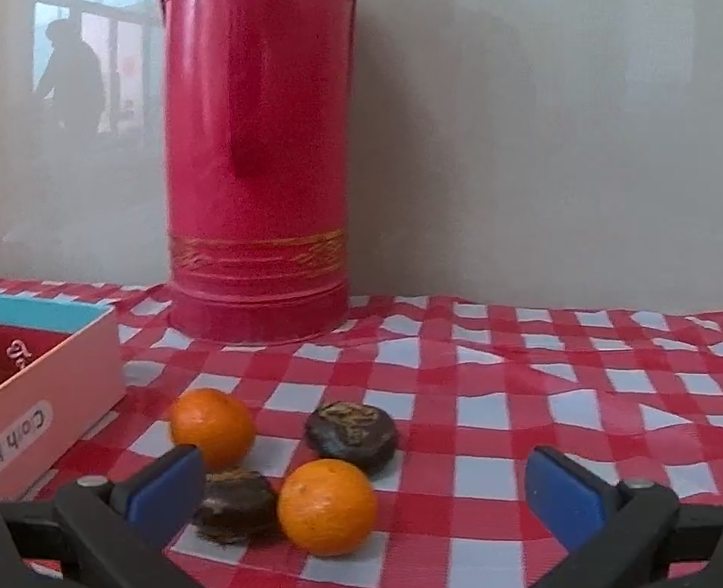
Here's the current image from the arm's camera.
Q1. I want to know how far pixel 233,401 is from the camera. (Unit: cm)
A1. Roughly 27.0 cm

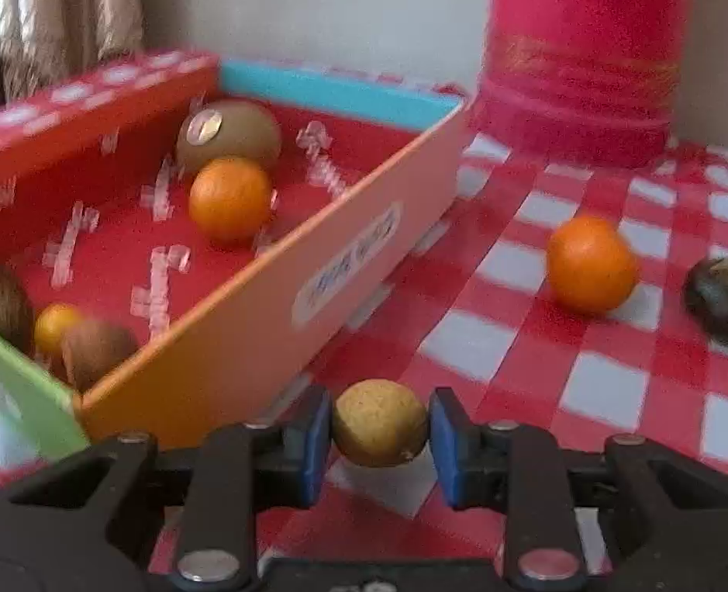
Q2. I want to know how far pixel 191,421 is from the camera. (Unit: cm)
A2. Roughly 15.2 cm

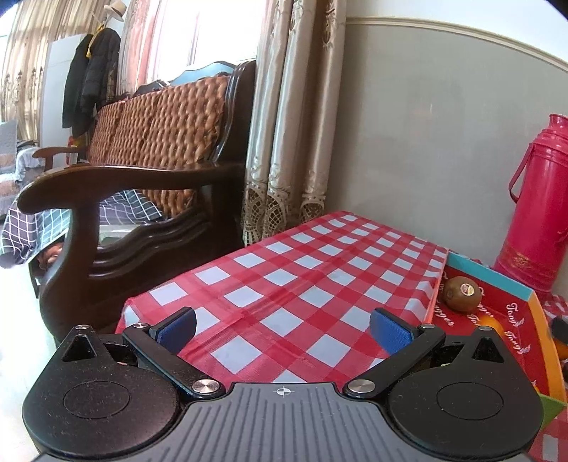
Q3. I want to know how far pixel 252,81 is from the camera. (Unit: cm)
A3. Roughly 65.2 cm

